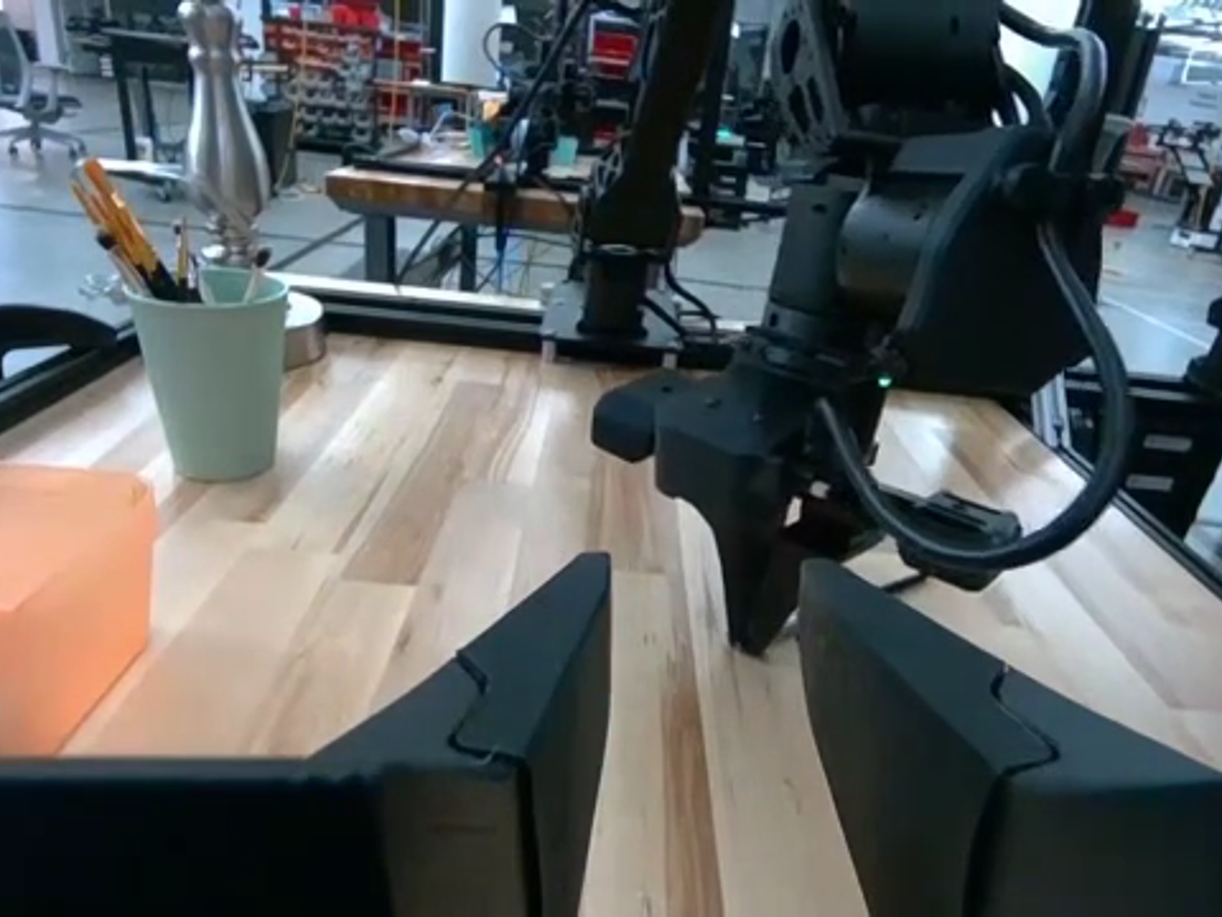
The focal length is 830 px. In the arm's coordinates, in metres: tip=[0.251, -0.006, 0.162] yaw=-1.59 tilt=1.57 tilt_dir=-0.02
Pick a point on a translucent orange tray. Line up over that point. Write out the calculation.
Translucent orange tray: at (14, 538)
Spot straight below the gripper: below the image
Gap right in the image: about -0.263 m
Gap up in the image: about 0.213 m
Image right, in the arm's axes = (cos(yaw), sin(yaw)) = (cos(-1.59), sin(-1.59)) = (-0.019, -1.000)
Image up, in the arm's axes = (-sin(yaw), cos(yaw)) = (1.000, -0.019)
Move = gap right * image right + gap up * image up = -0.263 * (-0.019, -1.000) + 0.213 * (1.000, -0.019) = (0.218, 0.259) m
Target = tip + move = (0.251, -0.006) + (0.218, 0.259) = (0.469, 0.253) m
Length of the move = sqrt(0.218^2 + 0.259^2) = 0.339 m
Lined up before moving (within 0.02 m)? 0.339 >= 0.02, so no
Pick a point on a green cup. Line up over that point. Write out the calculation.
Green cup: at (212, 345)
Spot straight below the gripper: below the image
Gap right in the image: about -0.233 m
Gap up in the image: about 0.333 m
Image right, in the arm's axes = (cos(yaw), sin(yaw)) = (cos(-1.59), sin(-1.59)) = (-0.019, -1.000)
Image up, in the arm's axes = (-sin(yaw), cos(yaw)) = (1.000, -0.019)
Move = gap right * image right + gap up * image up = -0.233 * (-0.019, -1.000) + 0.333 * (1.000, -0.019) = (0.337, 0.227) m
Target = tip + move = (0.251, -0.006) + (0.337, 0.227) = (0.588, 0.221) m
Length of the move = sqrt(0.337^2 + 0.227^2) = 0.406 m
Lined up before moving (within 0.02 m)? 0.406 >= 0.02, so no
